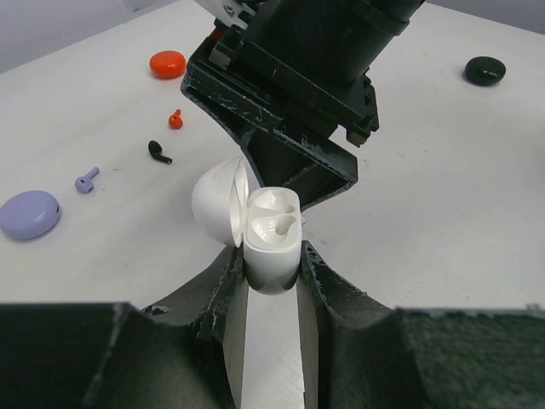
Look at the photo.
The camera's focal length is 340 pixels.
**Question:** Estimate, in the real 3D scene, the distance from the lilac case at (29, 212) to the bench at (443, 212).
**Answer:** 382 millimeters

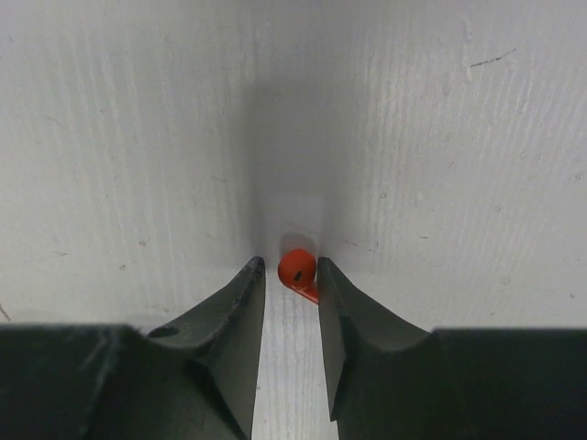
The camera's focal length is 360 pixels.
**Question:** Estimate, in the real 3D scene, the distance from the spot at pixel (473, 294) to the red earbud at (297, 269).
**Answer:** 80 millimeters

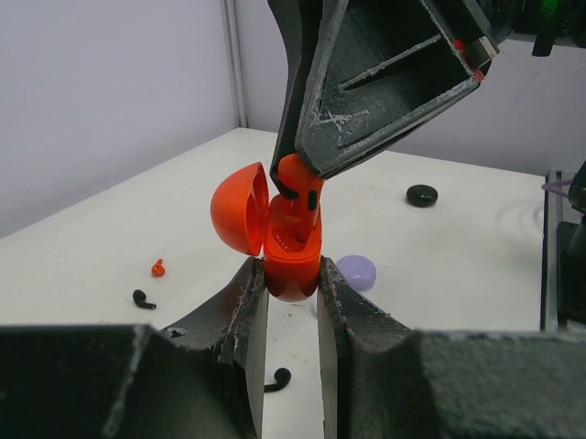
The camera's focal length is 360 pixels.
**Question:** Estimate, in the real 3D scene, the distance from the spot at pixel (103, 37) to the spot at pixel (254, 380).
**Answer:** 721 millimeters

